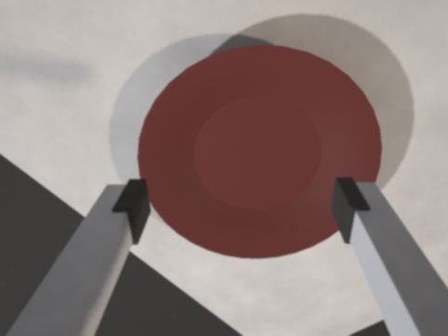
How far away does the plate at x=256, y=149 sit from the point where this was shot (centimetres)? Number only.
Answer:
25.4
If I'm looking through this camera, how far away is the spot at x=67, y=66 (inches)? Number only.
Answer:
9.1
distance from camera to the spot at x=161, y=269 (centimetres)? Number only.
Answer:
32.6
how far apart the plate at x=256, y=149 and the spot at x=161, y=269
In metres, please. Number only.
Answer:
0.158
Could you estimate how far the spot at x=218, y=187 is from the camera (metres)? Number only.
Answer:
0.272
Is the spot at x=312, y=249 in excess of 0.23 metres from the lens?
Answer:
yes
